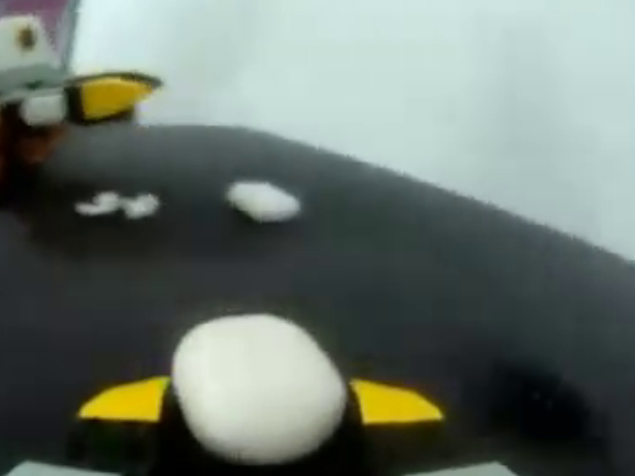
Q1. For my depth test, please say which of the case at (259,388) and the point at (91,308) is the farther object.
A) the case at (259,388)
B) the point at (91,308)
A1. B)

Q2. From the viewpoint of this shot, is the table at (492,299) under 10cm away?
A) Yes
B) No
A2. B)

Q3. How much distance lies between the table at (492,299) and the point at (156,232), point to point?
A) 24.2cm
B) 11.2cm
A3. A)

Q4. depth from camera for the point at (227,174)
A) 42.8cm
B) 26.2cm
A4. A)

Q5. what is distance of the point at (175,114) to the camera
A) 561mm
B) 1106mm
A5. B)

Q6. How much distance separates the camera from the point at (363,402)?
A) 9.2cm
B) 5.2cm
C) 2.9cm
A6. A)

